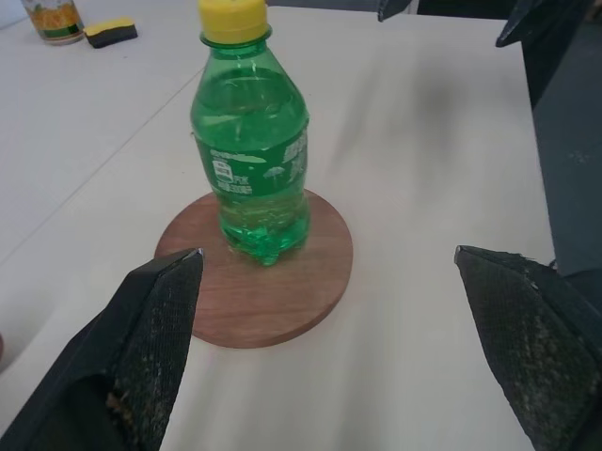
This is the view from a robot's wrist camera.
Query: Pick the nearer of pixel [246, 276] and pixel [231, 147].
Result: Closer: pixel [231, 147]
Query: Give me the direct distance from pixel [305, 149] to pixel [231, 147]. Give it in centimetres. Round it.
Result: I get 4cm.
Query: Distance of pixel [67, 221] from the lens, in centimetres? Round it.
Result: Estimated at 30cm.
